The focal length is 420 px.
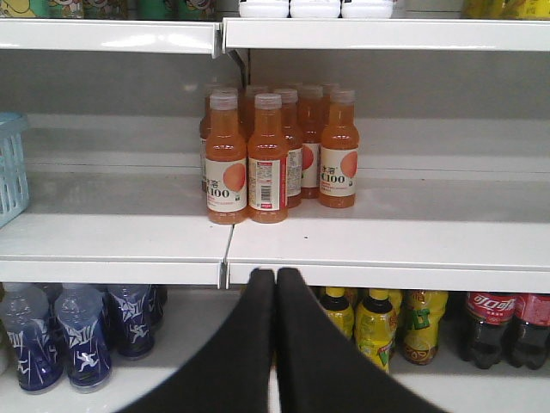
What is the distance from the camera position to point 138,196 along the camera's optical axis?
30.35 inches

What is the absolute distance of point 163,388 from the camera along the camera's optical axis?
2.51 inches

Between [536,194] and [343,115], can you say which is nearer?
[343,115]

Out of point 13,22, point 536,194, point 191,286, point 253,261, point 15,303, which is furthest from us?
point 191,286

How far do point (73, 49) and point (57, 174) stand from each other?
474 millimetres

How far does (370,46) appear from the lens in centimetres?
45.5

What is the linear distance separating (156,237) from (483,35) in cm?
48.7

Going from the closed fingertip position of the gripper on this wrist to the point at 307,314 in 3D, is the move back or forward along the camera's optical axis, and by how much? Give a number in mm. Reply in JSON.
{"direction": "back", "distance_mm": 30}

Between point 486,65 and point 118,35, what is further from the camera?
point 486,65

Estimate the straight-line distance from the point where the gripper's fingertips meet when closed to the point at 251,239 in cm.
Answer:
50.4

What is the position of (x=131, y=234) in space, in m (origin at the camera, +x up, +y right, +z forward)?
(-0.062, -0.210, 0.634)

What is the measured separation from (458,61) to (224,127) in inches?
18.75

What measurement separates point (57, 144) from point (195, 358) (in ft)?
2.981

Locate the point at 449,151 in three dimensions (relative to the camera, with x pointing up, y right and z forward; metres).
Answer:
(0.082, 0.353, 0.857)

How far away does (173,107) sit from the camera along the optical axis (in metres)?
0.842

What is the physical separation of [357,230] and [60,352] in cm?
55.6

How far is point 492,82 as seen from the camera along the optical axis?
809 millimetres

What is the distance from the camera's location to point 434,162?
0.865m

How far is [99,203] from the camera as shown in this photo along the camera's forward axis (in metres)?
0.740

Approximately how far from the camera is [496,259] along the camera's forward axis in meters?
0.579

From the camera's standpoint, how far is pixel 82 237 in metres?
0.623

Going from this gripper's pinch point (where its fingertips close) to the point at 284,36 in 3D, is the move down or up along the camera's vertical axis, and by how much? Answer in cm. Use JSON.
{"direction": "up", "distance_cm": 19.7}

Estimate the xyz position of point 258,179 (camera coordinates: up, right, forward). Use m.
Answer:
(0.020, -0.022, 0.647)

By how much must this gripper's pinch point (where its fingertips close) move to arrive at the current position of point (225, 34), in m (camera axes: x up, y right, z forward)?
(0.198, -0.050, 0.334)

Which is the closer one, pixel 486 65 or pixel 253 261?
pixel 253 261

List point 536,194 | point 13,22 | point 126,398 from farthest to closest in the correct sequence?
point 536,194 → point 126,398 → point 13,22

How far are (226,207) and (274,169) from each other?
96 mm
